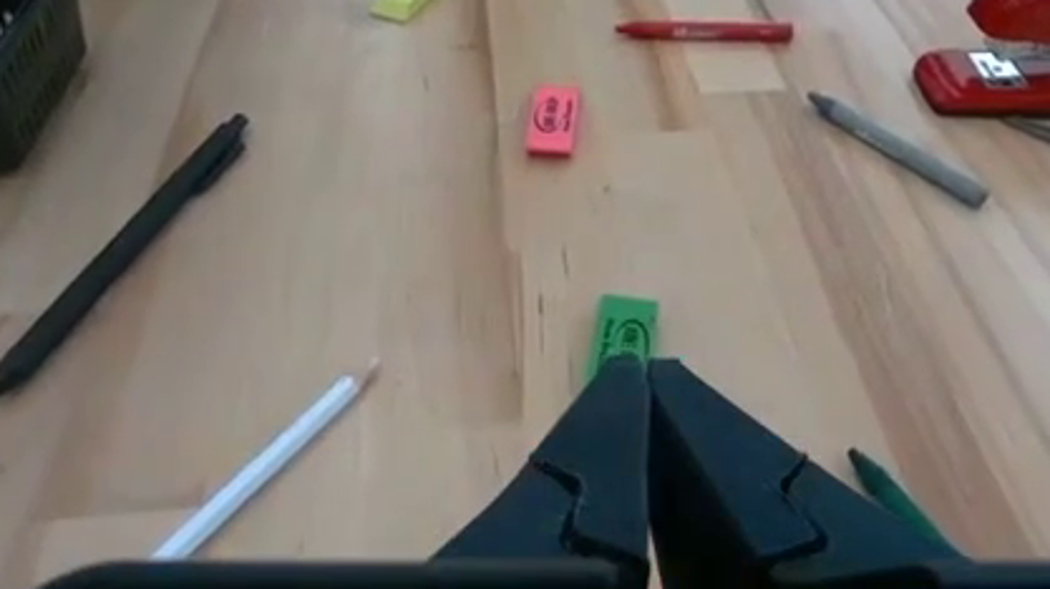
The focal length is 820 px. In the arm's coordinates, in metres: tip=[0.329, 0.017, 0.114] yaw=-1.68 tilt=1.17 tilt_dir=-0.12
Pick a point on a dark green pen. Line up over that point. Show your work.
Dark green pen: pixel (872, 469)
Going straight down, the gripper lands: below the picture
Gap right in the picture ≈ 0.080 m
Gap up in the picture ≈ 0.061 m
Picture right, in the arm's axes = (cos(yaw), sin(yaw)) = (cos(-1.68), sin(-1.68)) = (-0.109, -0.994)
Picture up, in the arm's axes = (-sin(yaw), cos(yaw)) = (0.994, -0.109)
Move = gap right × picture right + gap up × picture up = 0.080 × (-0.109, -0.994) + 0.061 × (0.994, -0.109) = (0.052, -0.086) m
Target = tip + move = (0.329, 0.017) + (0.052, -0.086) = (0.381, -0.069) m
Distance to move = √(0.052² + (-0.086)²) = 0.100 m
Already lined up (within 0.02 m)? 0.100 ≥ 0.02, so no
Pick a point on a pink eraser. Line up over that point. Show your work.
Pink eraser: pixel (555, 106)
Going straight down, the gripper lands: below the picture
Gap right in the picture ≈ -0.015 m
Gap up in the picture ≈ 0.233 m
Picture right, in the arm's axes = (cos(yaw), sin(yaw)) = (cos(-1.68), sin(-1.68)) = (-0.109, -0.994)
Picture up, in the arm's axes = (-sin(yaw), cos(yaw)) = (0.994, -0.109)
Move = gap right × picture right + gap up × picture up = -0.015 × (-0.109, -0.994) + 0.233 × (0.994, -0.109) = (0.233, -0.010) m
Target = tip + move = (0.329, 0.017) + (0.233, -0.010) = (0.562, 0.007) m
Distance to move = √(0.233² + (-0.010)²) = 0.233 m
Already lined up (within 0.02 m)? 0.233 ≥ 0.02, so no
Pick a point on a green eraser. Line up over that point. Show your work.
Green eraser: pixel (625, 315)
Going straight down, the gripper lands: below the picture
Gap right in the picture ≈ 0.010 m
Gap up in the picture ≈ 0.115 m
Picture right, in the arm's axes = (cos(yaw), sin(yaw)) = (cos(-1.68), sin(-1.68)) = (-0.109, -0.994)
Picture up, in the arm's axes = (-sin(yaw), cos(yaw)) = (0.994, -0.109)
Move = gap right × picture right + gap up × picture up = 0.010 × (-0.109, -0.994) + 0.115 × (0.994, -0.109) = (0.113, -0.022) m
Target = tip + move = (0.329, 0.017) + (0.113, -0.022) = (0.442, -0.005) m
Distance to move = √(0.113² + (-0.022)²) = 0.115 m
Already lined up (within 0.02 m)? 0.115 ≥ 0.02, so no
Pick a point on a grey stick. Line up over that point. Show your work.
Grey stick: pixel (885, 142)
Going straight down, the gripper lands: below the picture
Gap right in the picture ≈ 0.124 m
Gap up in the picture ≈ 0.214 m
Picture right, in the arm's axes = (cos(yaw), sin(yaw)) = (cos(-1.68), sin(-1.68)) = (-0.109, -0.994)
Picture up, in the arm's axes = (-sin(yaw), cos(yaw)) = (0.994, -0.109)
Move = gap right × picture right + gap up × picture up = 0.124 × (-0.109, -0.994) + 0.214 × (0.994, -0.109) = (0.199, -0.147) m
Target = tip + move = (0.329, 0.017) + (0.199, -0.147) = (0.528, -0.130) m
Distance to move = √(0.199² + (-0.147)²) = 0.247 m
Already lined up (within 0.02 m)? 0.247 ≥ 0.02, so no
